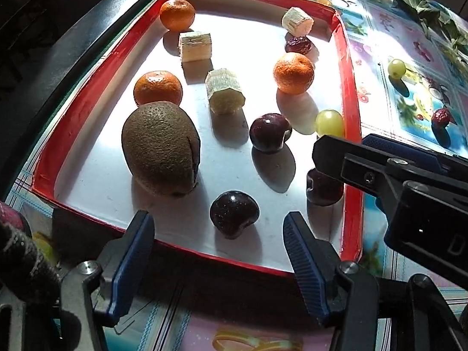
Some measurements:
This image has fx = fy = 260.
<question>If an opening were sized for the kiwi at (160, 140) but the dark plum at (234, 210) needed to pass through, would it be too wide or too narrow?</question>
<answer>Too wide</answer>
<question>If the arm is centered on the kiwi at (160, 140) and needs to be centered on the green grape at (329, 123), does it move left or right in the camera view?</question>
<answer>Right</answer>
<question>Compared with the left side of the image, does the right side show more or less of the green grape at (329, 123)?</question>
<answer>More</answer>
<question>Which would need the smaller protective sleeve, the dark plum at (234, 210) or the kiwi at (160, 140)?</question>
<answer>The dark plum</answer>
<question>In this photo, which way should my eyes move to go from the kiwi at (160, 140) to the dark plum at (234, 210), left or right?</question>
<answer>Right</answer>
